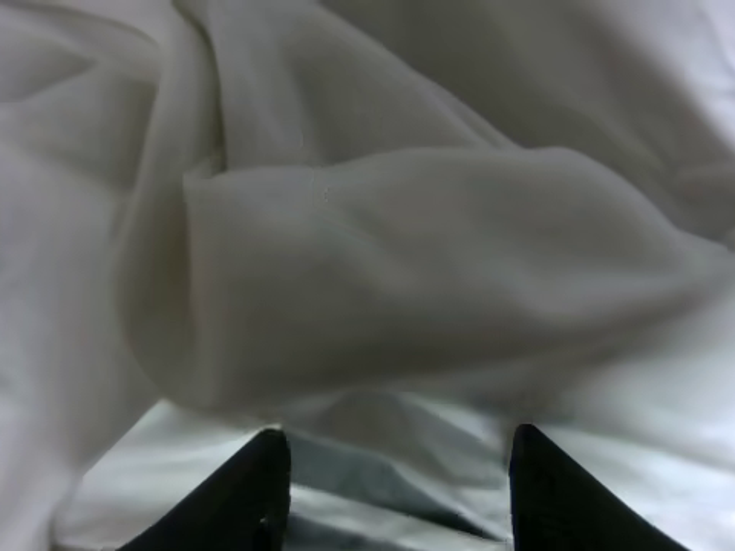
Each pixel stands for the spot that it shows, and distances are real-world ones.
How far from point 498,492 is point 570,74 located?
0.312 feet

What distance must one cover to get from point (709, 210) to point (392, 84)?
3.22 inches

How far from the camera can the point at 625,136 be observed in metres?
0.11

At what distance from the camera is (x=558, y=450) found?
79 millimetres

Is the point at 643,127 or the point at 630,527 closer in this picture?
the point at 630,527

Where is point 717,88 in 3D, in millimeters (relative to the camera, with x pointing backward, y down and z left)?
(-105, -41, -77)

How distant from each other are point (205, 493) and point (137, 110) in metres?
0.07

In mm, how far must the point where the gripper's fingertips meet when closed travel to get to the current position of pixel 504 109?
74

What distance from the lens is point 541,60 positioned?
0.10 metres

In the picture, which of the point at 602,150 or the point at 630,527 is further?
the point at 602,150

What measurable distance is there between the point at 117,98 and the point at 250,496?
73 mm

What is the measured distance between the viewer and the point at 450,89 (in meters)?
0.10

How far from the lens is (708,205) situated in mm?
114

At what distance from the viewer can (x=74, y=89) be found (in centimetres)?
9.2

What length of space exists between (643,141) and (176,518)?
11.4cm

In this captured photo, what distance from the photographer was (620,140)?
0.11 metres

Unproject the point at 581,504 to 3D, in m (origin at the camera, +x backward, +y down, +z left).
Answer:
(-0.063, 0.030, -0.028)

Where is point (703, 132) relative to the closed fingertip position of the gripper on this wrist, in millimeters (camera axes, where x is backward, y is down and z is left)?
(-13, -66, -73)

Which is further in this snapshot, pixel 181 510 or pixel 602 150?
pixel 602 150

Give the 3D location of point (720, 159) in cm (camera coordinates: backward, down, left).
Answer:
(-11.0, -2.7, -8.2)

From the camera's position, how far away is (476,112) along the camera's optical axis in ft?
0.33

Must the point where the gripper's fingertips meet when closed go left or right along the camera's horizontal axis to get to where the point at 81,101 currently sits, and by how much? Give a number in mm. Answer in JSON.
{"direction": "left", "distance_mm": 55}

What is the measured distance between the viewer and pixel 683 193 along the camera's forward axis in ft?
0.37
